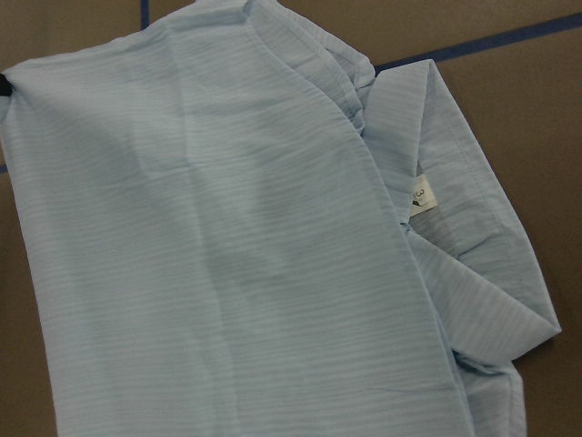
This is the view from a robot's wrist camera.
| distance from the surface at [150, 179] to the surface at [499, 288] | 0.27 m |
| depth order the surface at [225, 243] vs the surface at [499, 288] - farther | the surface at [225, 243] |
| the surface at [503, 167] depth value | 0.28 m |
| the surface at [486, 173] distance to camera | 0.28 m |
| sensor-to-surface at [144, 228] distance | 0.35 m |
